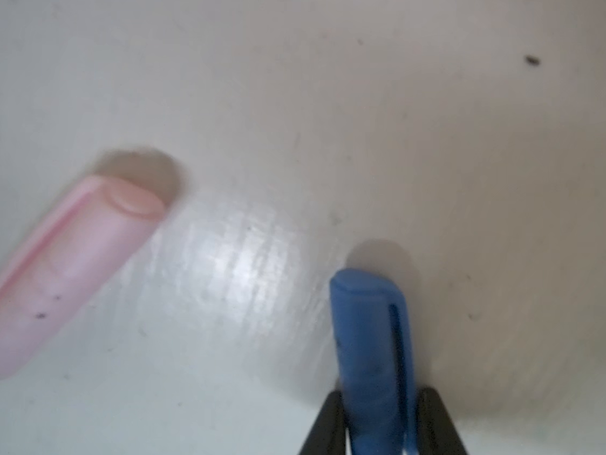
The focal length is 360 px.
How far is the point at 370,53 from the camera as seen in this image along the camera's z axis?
0.07m

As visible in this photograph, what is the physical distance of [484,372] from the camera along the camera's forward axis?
8.8cm

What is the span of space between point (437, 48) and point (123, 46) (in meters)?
0.06

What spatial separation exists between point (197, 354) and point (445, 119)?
3.18 inches

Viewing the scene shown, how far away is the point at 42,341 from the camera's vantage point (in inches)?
3.85

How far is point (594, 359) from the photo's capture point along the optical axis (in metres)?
0.08

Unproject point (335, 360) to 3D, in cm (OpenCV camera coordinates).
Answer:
(0.9, 3.2, 9.5)

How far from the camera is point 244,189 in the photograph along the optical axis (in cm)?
8.3

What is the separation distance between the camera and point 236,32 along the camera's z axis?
0.07 metres

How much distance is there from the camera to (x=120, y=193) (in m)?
0.08

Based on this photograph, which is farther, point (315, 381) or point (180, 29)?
point (315, 381)

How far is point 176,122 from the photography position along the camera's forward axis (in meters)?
0.08

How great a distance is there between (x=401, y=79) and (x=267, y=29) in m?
0.03

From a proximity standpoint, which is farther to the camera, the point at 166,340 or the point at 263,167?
the point at 166,340

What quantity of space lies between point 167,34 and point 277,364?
7.4 centimetres

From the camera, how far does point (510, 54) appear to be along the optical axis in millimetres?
62

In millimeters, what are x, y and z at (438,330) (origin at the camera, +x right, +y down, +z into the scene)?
(34, 24, 86)

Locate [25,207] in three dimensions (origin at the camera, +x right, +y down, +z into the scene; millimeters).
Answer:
(-59, -5, 95)

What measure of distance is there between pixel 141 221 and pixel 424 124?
0.197 feet

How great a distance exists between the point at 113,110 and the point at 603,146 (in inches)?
3.99
